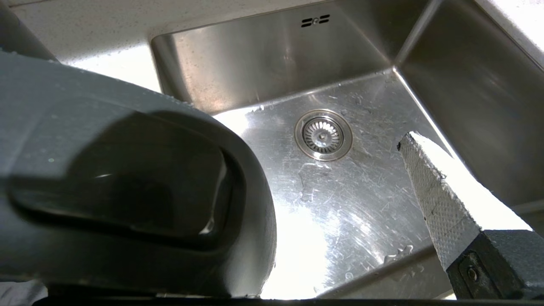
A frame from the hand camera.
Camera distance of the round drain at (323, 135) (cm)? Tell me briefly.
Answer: That's 57.0 centimeters.
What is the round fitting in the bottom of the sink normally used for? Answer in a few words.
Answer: Letting water drain out
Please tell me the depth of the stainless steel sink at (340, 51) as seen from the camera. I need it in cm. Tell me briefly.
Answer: Close to 53.9 centimeters.
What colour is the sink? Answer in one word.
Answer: Silver
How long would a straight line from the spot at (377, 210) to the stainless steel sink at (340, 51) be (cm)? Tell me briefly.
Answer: It's about 31.3 centimeters.
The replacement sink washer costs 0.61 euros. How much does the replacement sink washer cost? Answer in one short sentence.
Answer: The replacement sink washer costs 0.61 euros.
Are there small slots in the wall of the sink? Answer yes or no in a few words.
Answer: Yes, near the top edge.
